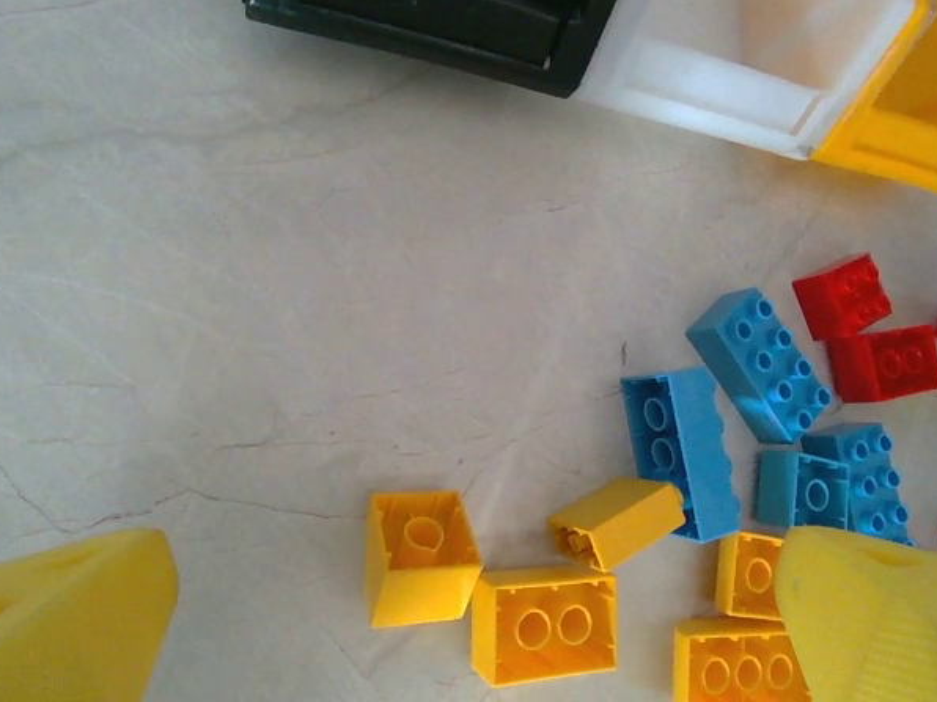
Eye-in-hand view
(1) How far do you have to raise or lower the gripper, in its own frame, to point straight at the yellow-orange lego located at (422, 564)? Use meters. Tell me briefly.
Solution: 0.08 m down.
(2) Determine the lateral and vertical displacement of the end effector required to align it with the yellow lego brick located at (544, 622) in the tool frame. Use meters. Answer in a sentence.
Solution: Move the gripper 0.02 m to the right and 0.11 m down.
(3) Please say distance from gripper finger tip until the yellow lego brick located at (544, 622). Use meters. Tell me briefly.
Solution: The gap is 0.14 m.
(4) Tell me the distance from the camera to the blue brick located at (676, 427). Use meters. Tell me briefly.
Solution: Maybe 0.24 m.
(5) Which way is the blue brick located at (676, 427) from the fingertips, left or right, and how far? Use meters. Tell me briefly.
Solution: Approximately 0.08 m to the right.
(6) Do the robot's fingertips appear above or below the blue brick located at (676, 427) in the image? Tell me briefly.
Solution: The robot's fingertips appear below the blue brick located at (676, 427) in the image.
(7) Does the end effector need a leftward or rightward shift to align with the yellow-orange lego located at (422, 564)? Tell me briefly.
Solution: Left, that's it.
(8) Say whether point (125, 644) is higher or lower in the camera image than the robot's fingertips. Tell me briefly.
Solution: In the camera image, point (125, 644) appears lower than the robot's fingertips.
